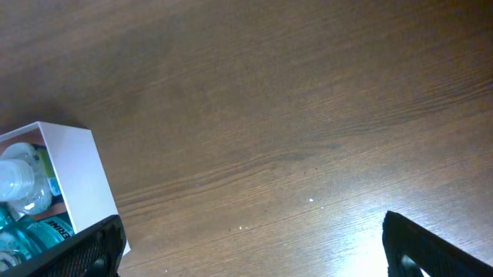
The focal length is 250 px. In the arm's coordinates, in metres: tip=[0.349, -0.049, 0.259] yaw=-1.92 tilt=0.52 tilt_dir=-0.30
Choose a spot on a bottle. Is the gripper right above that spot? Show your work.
Bottle: pixel (25, 185)
Spot straight below the gripper: (250, 179)
Gap right in the image ≈ -0.232 m
Gap up in the image ≈ 0.001 m
Image right, in the arm's axes = (cos(yaw), sin(yaw)) = (cos(-1.92), sin(-1.92)) = (-0.342, -0.940)
Image up, in the arm's axes = (-sin(yaw), cos(yaw)) = (0.940, -0.342)
Move = gap right · image right + gap up · image up = -0.232 · (-0.342, -0.940) + 0.001 · (0.940, -0.342) = (0.080, 0.218) m
New position = tip + move = (0.349, -0.049) + (0.080, 0.218) = (0.429, 0.169) m
Length of the move = √(0.080² + 0.218²) = 0.232 m
Lined up (within 0.02 m)? 0.232 ≥ 0.02, so no
